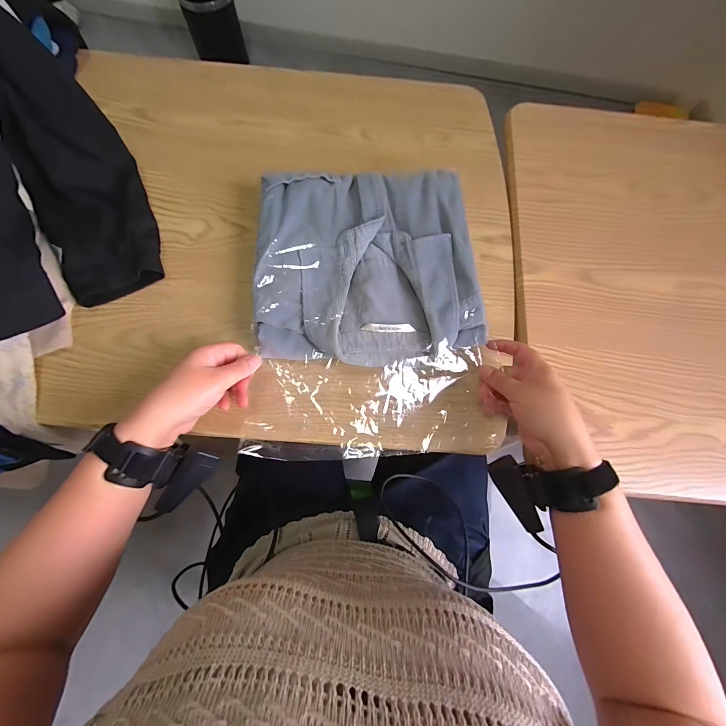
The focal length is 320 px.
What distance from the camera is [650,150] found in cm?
50.1

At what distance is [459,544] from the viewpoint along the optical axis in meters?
0.455

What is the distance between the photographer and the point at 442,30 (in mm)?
1900

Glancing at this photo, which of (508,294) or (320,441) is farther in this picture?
(508,294)

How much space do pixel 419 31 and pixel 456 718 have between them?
2788mm

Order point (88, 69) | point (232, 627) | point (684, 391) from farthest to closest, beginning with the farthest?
point (88, 69) → point (684, 391) → point (232, 627)

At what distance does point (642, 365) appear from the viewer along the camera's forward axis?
395mm

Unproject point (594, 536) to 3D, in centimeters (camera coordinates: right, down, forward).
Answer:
(19.6, 14.7, 27.2)

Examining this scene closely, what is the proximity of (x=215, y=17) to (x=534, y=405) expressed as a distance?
7.140 feet

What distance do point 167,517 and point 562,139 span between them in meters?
1.265

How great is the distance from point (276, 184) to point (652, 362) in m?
0.511

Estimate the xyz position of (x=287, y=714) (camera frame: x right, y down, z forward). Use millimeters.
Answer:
(-37, 172, 157)

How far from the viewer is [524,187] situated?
0.472m

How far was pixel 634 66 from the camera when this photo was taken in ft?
5.422

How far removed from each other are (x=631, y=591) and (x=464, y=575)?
0.224 metres

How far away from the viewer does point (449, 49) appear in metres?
1.960

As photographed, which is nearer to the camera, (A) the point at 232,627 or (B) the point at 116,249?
(A) the point at 232,627

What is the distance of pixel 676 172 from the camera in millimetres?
492

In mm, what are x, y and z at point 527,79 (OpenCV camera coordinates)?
(1011, -1740, 1971)

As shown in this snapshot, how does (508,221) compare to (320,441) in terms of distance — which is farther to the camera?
(508,221)

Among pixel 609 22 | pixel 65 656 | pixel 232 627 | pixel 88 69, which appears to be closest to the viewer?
pixel 232 627

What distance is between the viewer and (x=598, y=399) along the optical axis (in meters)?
0.384

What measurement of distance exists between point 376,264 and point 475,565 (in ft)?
1.473
